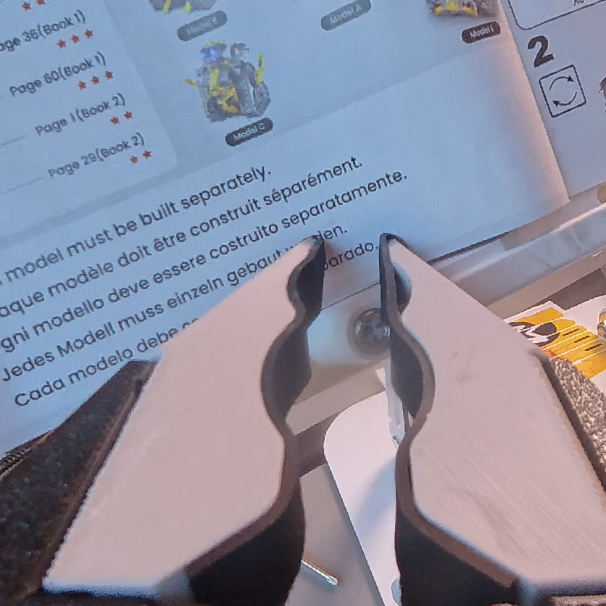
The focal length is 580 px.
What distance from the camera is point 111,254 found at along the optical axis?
0.470 ft

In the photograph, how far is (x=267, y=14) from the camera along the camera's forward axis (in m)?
0.14

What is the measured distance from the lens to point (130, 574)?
0.218ft

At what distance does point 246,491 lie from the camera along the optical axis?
0.245 feet

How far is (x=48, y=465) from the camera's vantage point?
3.18 inches

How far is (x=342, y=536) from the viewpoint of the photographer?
0.29 m

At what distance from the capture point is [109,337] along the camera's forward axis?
144 millimetres
